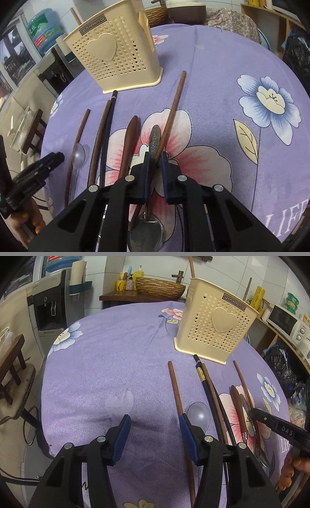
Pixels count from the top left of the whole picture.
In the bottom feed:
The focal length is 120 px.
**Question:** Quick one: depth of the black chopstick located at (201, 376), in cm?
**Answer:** 19.4 centimetres

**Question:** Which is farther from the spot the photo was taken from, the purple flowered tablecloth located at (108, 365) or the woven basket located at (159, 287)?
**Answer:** the woven basket

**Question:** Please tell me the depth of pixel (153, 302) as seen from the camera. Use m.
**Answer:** 0.616 metres

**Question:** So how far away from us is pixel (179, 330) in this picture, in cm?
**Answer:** 23.3 centimetres

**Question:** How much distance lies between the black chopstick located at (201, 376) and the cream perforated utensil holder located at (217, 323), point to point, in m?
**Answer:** 0.103 metres

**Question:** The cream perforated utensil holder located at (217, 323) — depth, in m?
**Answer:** 0.173 metres

